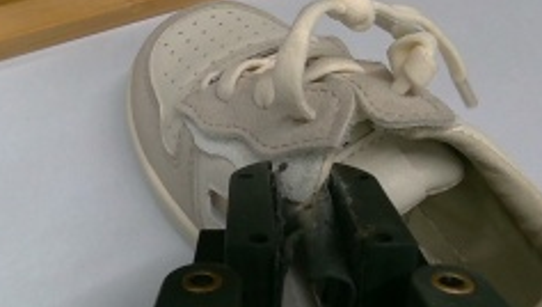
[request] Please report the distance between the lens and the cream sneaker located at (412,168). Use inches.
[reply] 4.8 inches from the camera.
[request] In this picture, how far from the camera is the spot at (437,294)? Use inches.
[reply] Maybe 2.8 inches.
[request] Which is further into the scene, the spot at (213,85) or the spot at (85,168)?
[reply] The spot at (85,168), by depth.
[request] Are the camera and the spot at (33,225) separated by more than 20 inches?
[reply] no
